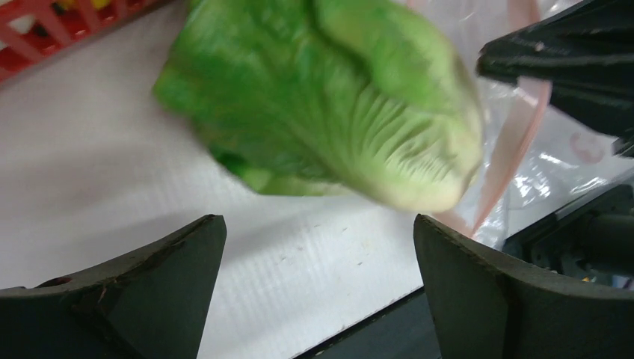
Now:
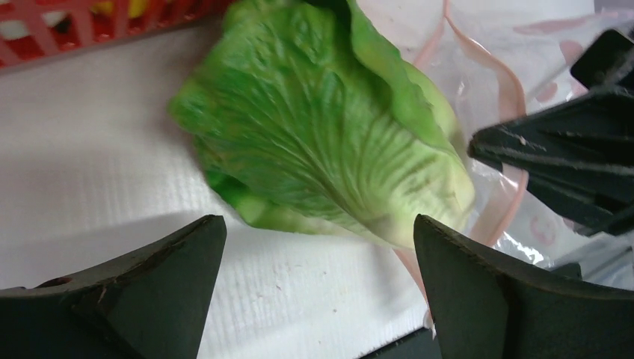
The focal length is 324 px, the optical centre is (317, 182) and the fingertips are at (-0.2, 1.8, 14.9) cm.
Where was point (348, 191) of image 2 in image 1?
[341, 162]
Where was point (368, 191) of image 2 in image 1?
[361, 160]
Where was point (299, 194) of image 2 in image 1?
[296, 165]
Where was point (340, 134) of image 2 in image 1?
[324, 108]
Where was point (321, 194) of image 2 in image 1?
[318, 164]
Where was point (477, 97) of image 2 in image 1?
[484, 11]
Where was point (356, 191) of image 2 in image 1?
[349, 162]
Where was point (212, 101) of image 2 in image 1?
[192, 85]
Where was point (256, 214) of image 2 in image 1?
[263, 182]
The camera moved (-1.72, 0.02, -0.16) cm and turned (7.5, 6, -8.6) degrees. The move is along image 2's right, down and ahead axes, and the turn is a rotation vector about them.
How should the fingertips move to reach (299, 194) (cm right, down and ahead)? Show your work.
In image 1: (296, 165)
Lens distortion: small
With the camera's turn undone = (296, 165) rotated by (-7.5, -6, 8.6) degrees = (261, 202)
Disparity in x = 261 - 299 = -38 px
Pixels from centre = 261 - 317 = -56 px
Depth = (focal length × move right - pixels from centre × move ahead) / disparity = (324 × (-1.72) - (-56) × (-0.16)) / (-38) = (-557.28 - 8.96) / (-38) = -566.24 / (-38) = 14.9 cm
Right of the camera = (x - centre x) × depth / focal length = (299 - 317) × 14.9 / 324 = -0.8 cm
Down from the camera = (y - centre y) × depth / focal length = (194 - 182) × 14.9 / 324 = 0.6 cm
From the fingertips = (right, down, depth) - fingertips = (-0.8, 0.6, 14.9) - (-0.2, 1.8, 14.9) = (-0.6, -1.2, 0.0) cm
Would closing now pinch that exact spot? maybe
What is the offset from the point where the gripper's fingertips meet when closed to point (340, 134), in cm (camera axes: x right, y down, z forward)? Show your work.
In image 1: (324, 108)
Lens distortion: small
With the camera's turn undone = (324, 108) rotated by (-7.5, -6, 8.6) degrees = (298, 151)
Disparity in x = 298 - 340 = -42 px
Pixels from centre = 298 - 317 = -19 px
Depth = (focal length × move right - pixels from centre × move ahead) / disparity = (324 × (-1.72) - (-19) × (-0.16)) / (-42) = (-557.28 - 3.04) / (-42) = -560.32 / (-42) = 13.3 cm
Right of the camera = (x - centre x) × depth / focal length = (340 - 317) × 13.3 / 324 = 0.9 cm
Down from the camera = (y - centre y) × depth / focal length = (134 - 182) × 13.3 / 324 = -2.0 cm
From the fingertips = (right, down, depth) - fingertips = (0.9, -2.0, 13.3) - (-0.2, 1.8, 14.9) = (1.1, -3.8, -1.6) cm
Would closing now pinch that exact spot? no
